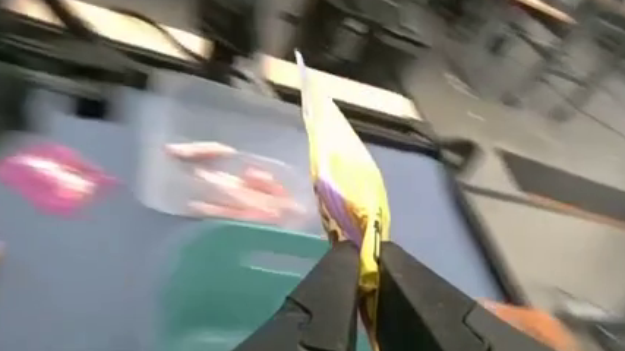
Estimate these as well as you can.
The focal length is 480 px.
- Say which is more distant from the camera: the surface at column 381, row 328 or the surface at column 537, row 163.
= surface at column 537, row 163
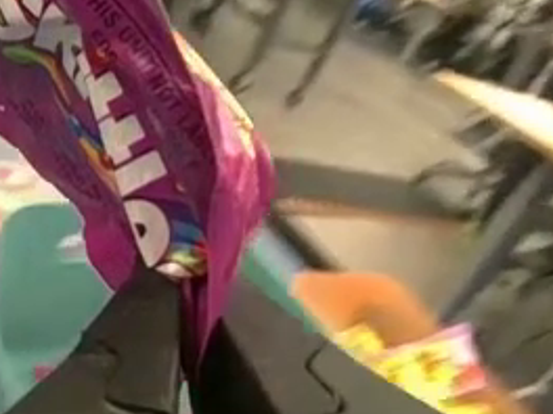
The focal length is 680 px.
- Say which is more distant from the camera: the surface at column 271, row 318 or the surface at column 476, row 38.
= surface at column 476, row 38
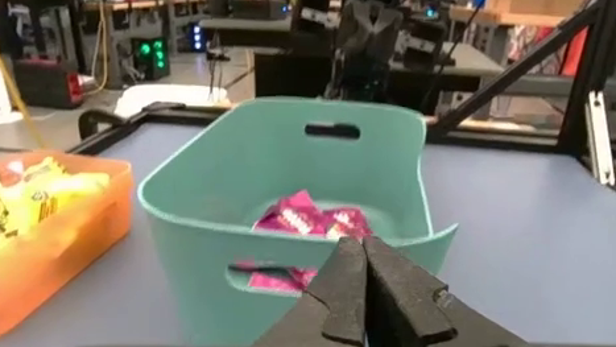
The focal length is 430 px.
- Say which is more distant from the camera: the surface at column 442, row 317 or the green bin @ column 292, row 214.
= green bin @ column 292, row 214
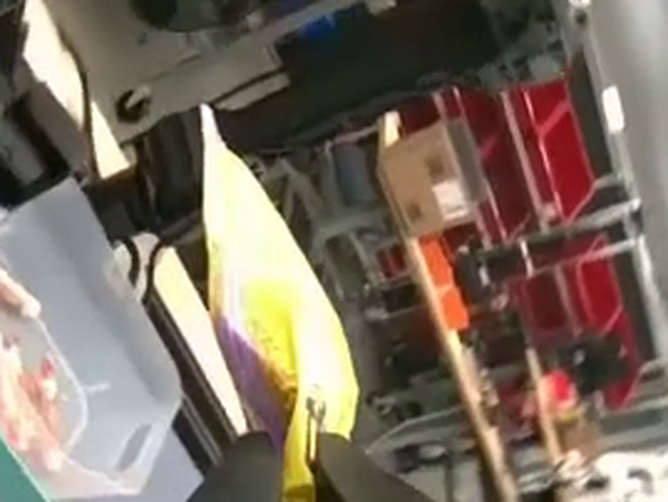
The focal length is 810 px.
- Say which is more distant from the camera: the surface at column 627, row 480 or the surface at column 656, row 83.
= surface at column 656, row 83
